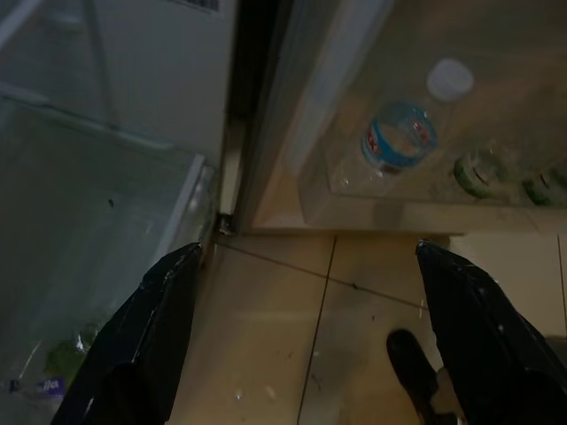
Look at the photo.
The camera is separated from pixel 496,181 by 14 inches.
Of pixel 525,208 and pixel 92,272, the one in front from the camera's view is pixel 525,208.
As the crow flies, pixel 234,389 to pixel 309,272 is 10 inches.
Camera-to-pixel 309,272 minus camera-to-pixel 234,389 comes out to 4 inches.
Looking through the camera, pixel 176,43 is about 11 inches away.
